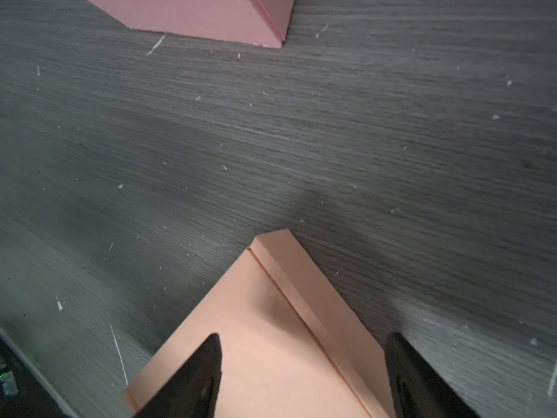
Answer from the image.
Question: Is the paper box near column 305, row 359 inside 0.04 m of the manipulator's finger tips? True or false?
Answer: True.

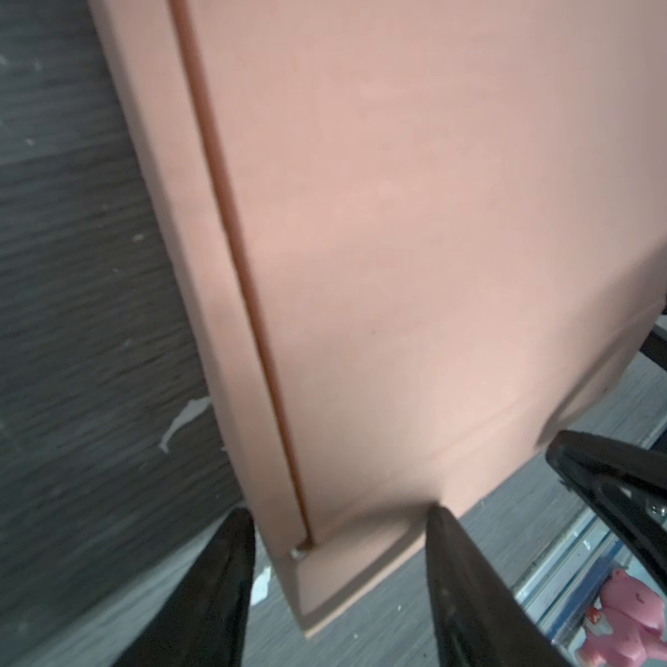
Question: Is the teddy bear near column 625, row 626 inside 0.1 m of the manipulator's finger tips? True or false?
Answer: False.

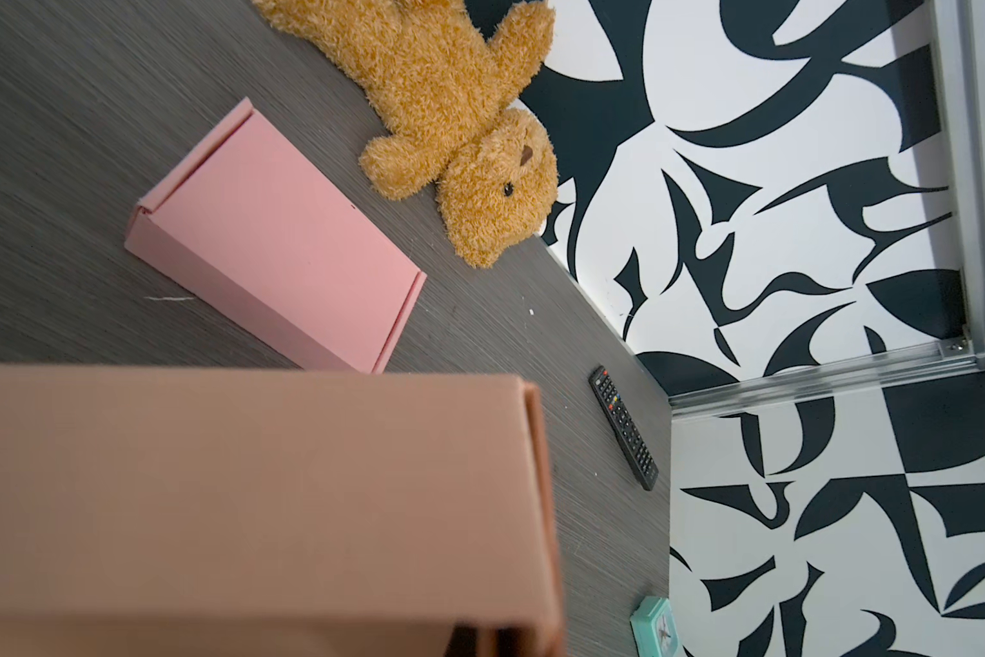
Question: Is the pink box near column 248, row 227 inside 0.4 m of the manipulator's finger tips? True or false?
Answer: True.

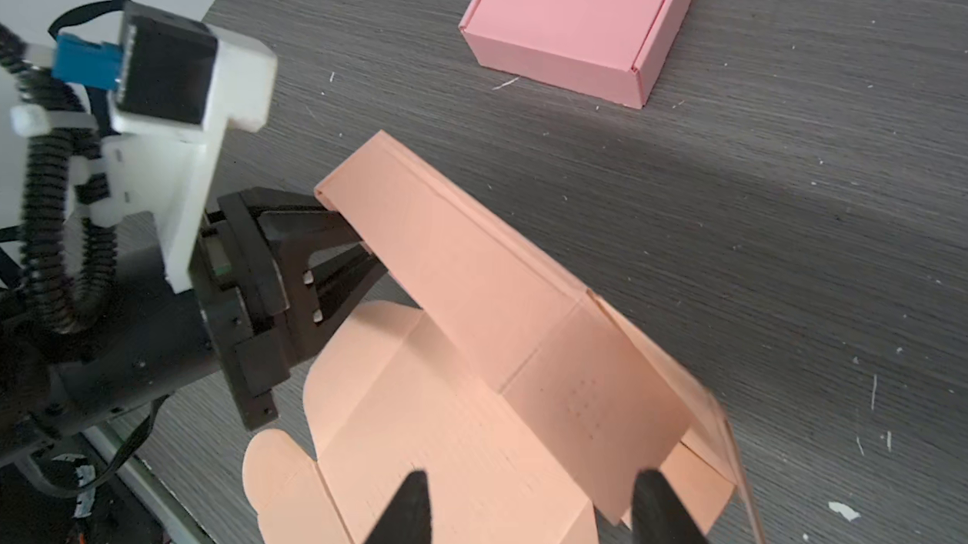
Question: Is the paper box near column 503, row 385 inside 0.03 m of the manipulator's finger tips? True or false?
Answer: False.

